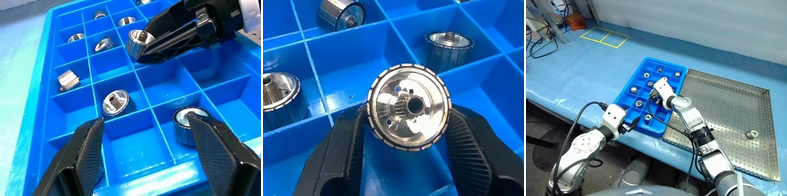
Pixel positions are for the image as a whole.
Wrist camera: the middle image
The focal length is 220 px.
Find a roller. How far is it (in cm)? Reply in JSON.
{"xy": [408, 107], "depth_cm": 9.1}
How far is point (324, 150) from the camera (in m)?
0.068
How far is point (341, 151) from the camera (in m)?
0.066
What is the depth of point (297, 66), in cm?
13.6
